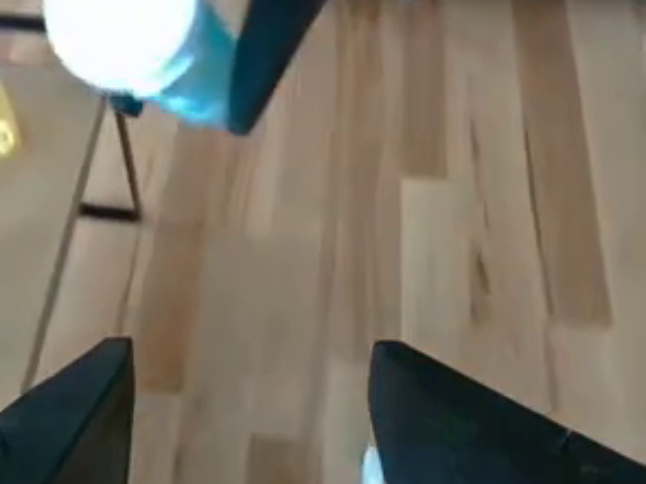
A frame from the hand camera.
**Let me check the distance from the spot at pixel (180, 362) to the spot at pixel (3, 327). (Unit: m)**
Approximately 0.164 m.

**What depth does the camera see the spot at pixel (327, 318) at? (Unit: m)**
That's 0.461 m.

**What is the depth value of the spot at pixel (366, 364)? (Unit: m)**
0.450 m.

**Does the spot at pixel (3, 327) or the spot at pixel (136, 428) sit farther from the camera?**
The spot at pixel (136, 428) lies farther out.

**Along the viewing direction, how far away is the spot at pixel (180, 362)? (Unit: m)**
The spot at pixel (180, 362) sits about 0.436 m away.

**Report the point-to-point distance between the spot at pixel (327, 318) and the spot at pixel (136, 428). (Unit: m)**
About 0.138 m apart.

